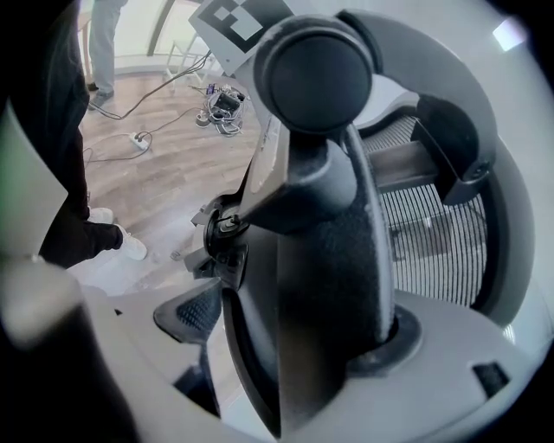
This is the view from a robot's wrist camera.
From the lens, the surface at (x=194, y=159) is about 899 mm away.
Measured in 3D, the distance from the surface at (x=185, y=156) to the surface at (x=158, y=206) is 455 mm.
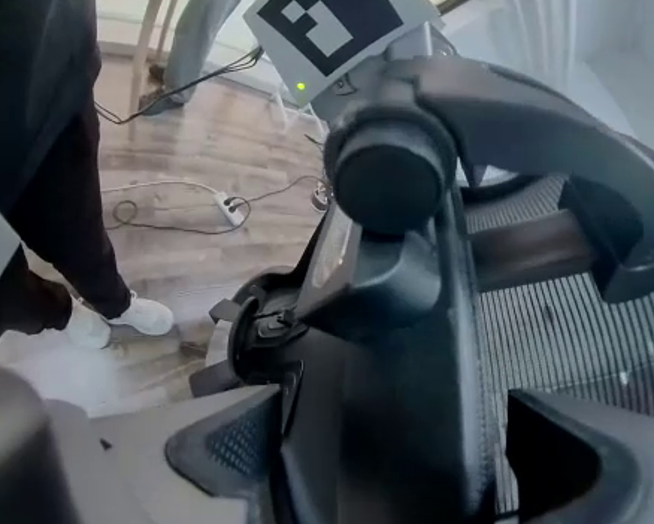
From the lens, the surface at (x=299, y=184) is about 1464 mm away.
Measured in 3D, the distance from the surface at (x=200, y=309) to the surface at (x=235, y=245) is 335 mm.
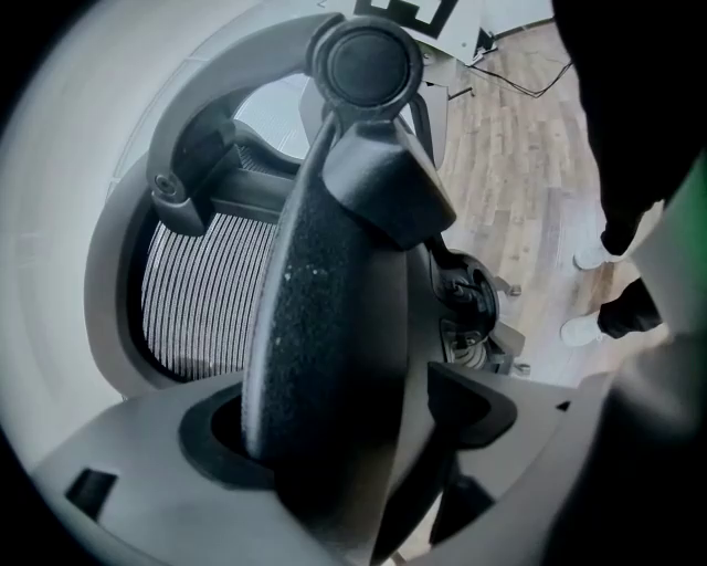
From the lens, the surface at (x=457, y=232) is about 988 mm away.
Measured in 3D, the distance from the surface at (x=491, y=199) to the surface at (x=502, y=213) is 137 mm.
